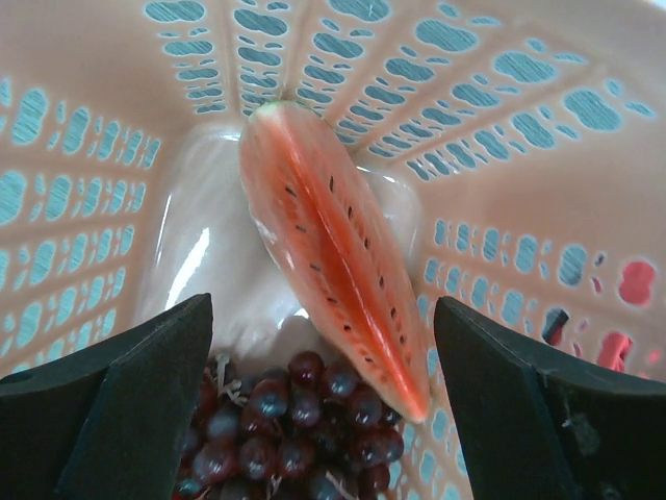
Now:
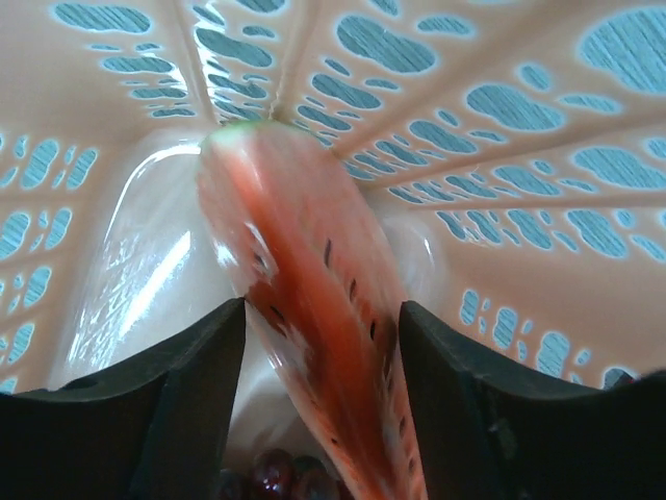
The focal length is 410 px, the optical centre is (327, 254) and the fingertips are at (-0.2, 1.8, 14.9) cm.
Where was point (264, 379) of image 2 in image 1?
[293, 308]
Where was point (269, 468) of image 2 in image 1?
[302, 361]
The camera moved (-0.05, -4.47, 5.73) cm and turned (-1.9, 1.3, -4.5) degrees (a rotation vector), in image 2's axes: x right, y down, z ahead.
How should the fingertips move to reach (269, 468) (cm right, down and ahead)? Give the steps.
In image 1: (302, 361)
Lens distortion: small
Corrected for the turn = (302, 361) rotated by (1.9, -1.3, 4.5) degrees = (285, 344)
Parallax in y = 344 - 468 = -124 px
Pixels from centre = 344 - 254 = 90 px
Depth = (focal length * move down - pixels from centre * move ahead) / parallax = (410 * (-4.47) - 90 * 5.73) / (-124) = (-1832.7 - 515.7) / (-124) = -2348.4 / (-124) = 18.9 cm
Right of the camera = (x - centre x) * depth / focal length = (269 - 327) * 18.9 / 410 = -2.7 cm
Down from the camera = (y - centre y) * depth / focal length = (468 - 254) * 18.9 / 410 = 9.9 cm
From the fingertips = (right, down, depth) - fingertips = (-2.7, 9.9, 18.9) - (-0.2, 1.8, 14.9) = (-2.5, 8.1, 4.0) cm
Between the fingers? no
